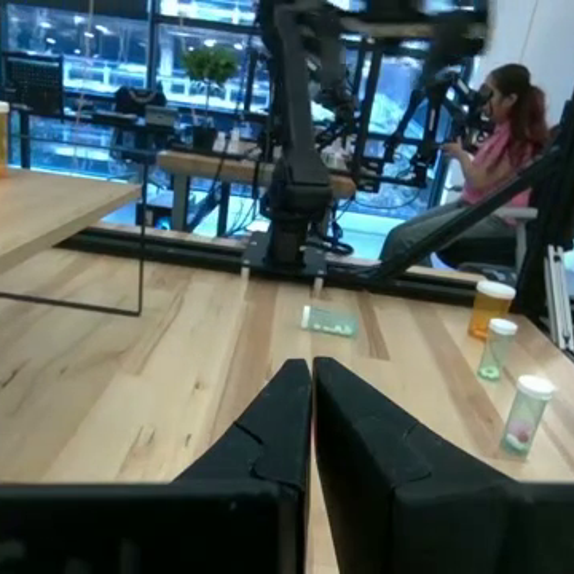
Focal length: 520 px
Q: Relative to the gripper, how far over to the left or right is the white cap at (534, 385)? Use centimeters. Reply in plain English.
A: Just about 20.5 cm to the right.
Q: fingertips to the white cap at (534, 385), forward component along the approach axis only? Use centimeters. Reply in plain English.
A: 26.2 cm in the pointing direction.
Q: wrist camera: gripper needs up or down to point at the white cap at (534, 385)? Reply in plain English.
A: Nudge it down.
